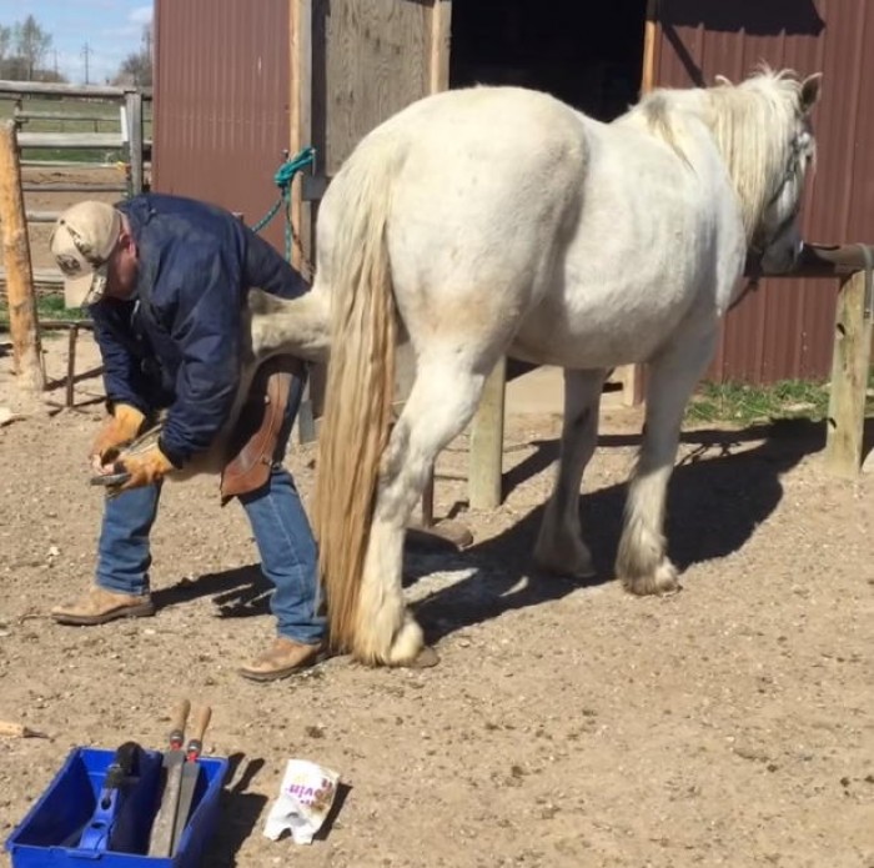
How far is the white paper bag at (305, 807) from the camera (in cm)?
314.5
